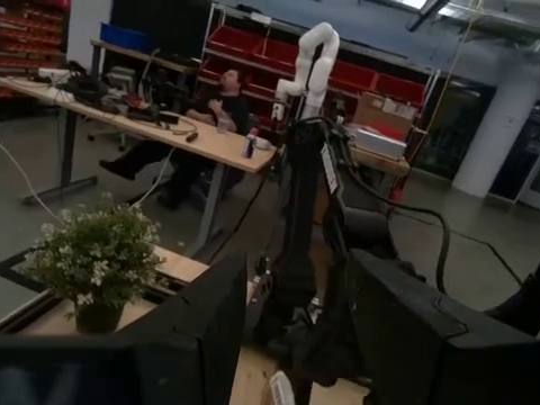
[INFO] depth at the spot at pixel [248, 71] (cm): 461.1
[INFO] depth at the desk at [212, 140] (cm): 240.4
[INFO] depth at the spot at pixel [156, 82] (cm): 303.0
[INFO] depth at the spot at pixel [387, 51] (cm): 503.3
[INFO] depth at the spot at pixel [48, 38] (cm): 439.8
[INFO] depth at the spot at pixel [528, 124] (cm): 526.4
